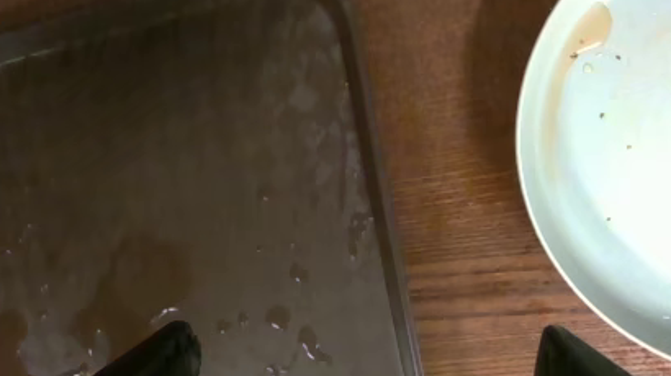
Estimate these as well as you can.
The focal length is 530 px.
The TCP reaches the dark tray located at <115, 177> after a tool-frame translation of 13.8 centimeters to the left, 6.1 centimeters down and 18.9 centimeters forward.
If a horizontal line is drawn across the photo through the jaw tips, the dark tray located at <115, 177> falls above it.
